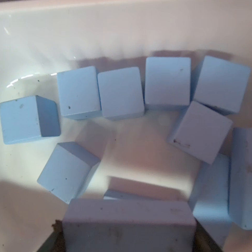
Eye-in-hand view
How much further from the camera does point <249, 134> appear to be than the pale blue building block at pixel <128, 248>? Roughly is fine.
Answer: Depth difference is 3 centimeters.
How much further from the camera does point <12, 76> appear to be than point <75, 7>? Roughly is fine.
Answer: Depth difference is 6 centimeters.
How much further from the camera does point <16, 73> appear to be than point <202, 31>? Roughly is fine.
Answer: Depth difference is 4 centimeters.
camera to point <7, 244> distance pls
Roughly is fine.
Answer: Its depth is about 14 centimeters.
